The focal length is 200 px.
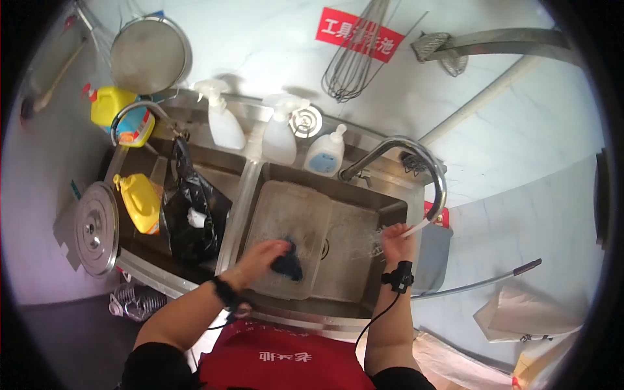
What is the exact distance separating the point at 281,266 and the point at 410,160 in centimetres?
56.5

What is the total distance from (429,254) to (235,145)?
3.322ft

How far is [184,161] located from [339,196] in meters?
0.587

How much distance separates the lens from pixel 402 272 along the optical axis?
1.225ft

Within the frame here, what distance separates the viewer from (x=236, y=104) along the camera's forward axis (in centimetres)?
51.9

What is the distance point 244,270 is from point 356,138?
1.534 ft

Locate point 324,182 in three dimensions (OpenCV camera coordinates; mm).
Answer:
(75, -60, 759)

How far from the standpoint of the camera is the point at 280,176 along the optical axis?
738mm

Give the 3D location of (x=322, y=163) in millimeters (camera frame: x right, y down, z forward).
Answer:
(46, -94, 520)

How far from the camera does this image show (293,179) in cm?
74.5

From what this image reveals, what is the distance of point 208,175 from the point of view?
84.4 centimetres

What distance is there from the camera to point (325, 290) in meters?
0.761

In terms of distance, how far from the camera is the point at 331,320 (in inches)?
20.00

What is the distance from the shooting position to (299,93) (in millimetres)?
436

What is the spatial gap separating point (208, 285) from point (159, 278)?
0.992 ft

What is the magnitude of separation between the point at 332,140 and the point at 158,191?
2.027 feet

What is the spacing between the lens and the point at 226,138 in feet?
1.765

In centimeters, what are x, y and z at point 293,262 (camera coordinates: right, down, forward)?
(-4.1, 23.3, 70.8)
